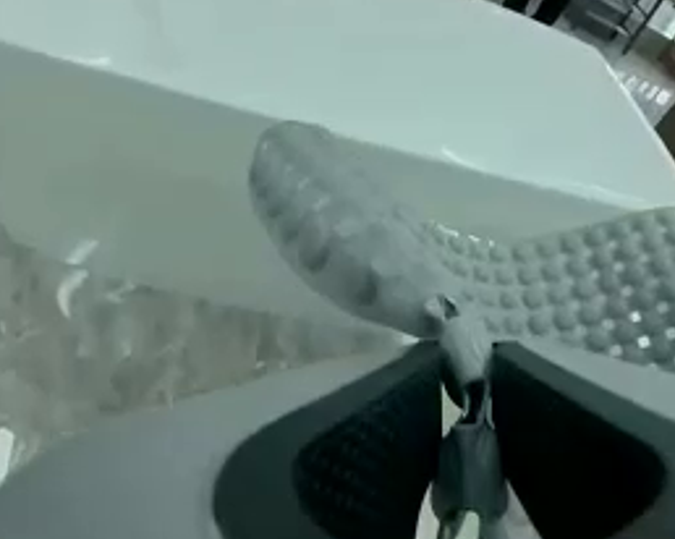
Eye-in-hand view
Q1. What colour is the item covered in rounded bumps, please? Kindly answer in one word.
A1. Grey

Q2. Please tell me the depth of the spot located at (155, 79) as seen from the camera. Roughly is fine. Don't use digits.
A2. four hundred seventy-two millimetres

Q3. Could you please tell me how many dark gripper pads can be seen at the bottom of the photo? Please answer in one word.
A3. Two

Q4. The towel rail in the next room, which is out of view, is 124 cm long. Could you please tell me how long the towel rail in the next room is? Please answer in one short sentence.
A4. The towel rail is 124 cm long.

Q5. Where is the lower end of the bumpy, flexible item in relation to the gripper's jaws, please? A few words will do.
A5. Between the gripper's jaws

